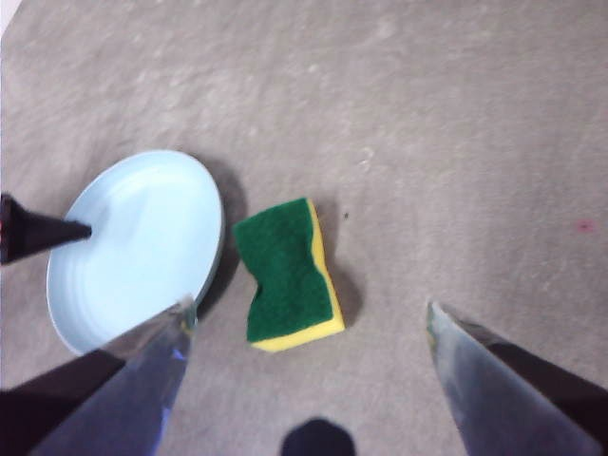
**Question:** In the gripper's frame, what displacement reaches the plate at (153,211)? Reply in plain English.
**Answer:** The fingertips will meet the plate at (153,211) after a gripper-frame move of 16.1 cm to the left, 7.2 cm down and 30.0 cm forward.

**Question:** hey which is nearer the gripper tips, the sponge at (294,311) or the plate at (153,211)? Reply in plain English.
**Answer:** the sponge

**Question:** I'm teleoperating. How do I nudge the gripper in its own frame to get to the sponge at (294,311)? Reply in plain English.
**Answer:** You'd move 1.1 cm to the left, 8.6 cm down and 13.4 cm forward.

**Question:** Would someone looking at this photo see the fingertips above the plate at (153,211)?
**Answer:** No.

